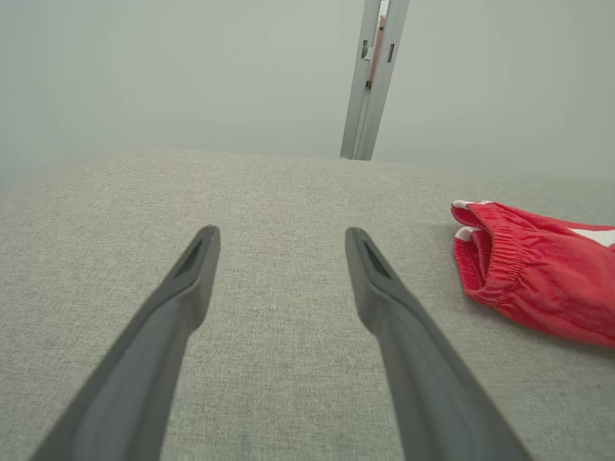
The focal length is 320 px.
The spot at column 98, row 353 closer than 40 cm to the lens?
yes
What's nearer the camera in this picture, the spot at column 198, row 420 or the spot at column 338, row 100?
When the spot at column 198, row 420 and the spot at column 338, row 100 are compared by distance to the camera, the closer is the spot at column 198, row 420.
What distance is there between the spot at column 546, row 150 and the spot at column 230, row 223, in centimetres?
The spot at column 546, row 150 and the spot at column 230, row 223 sit about 85.9 cm from each other.
The spot at column 546, row 150 further away than the spot at column 68, row 211?
yes
Is the spot at column 66, row 34 more in the foreground than the spot at column 230, row 223?
no
How far is it from the spot at column 98, row 353 over to the spot at column 198, row 420, in centimetres?
In the real scene, the spot at column 98, row 353 and the spot at column 198, row 420 are separated by 7.8 cm, point to point.
